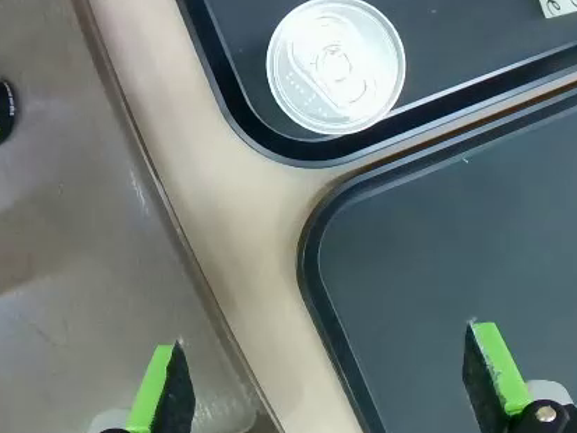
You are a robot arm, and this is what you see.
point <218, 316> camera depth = 12.7 inches.
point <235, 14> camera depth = 11.0 inches.
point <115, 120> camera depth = 11.6 inches.
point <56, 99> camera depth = 11.4 inches.
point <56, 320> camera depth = 12.9 inches.
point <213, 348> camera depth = 13.0 inches.
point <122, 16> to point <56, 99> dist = 2.6 inches.
